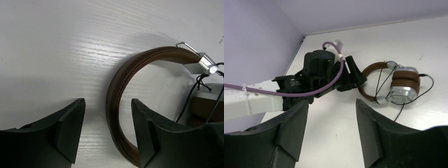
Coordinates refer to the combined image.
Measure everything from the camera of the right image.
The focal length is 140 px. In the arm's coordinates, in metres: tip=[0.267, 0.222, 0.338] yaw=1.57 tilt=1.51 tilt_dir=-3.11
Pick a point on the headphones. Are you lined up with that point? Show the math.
Headphones: at (402, 86)
Going straight down, the gripper lands at: (388, 151)
Error right in the image ≈ 0.083 m
Error up in the image ≈ 0.140 m
Image right, in the arm's axes = (cos(yaw), sin(yaw)) = (cos(1.57), sin(1.57)) = (0.001, 1.000)
Image up, in the arm's axes = (-sin(yaw), cos(yaw)) = (-1.000, 0.001)
Move = error right · image right + error up · image up = 0.083 · (0.001, 1.000) + 0.140 · (-1.000, 0.001) = (-0.140, 0.083) m
New position = tip + move = (0.267, 0.222) + (-0.140, 0.083) = (0.127, 0.305) m
Length of the move = √((-0.140)² + 0.083²) = 0.163 m
Lined up (within 0.02 m)? 0.163 ≥ 0.02, so no
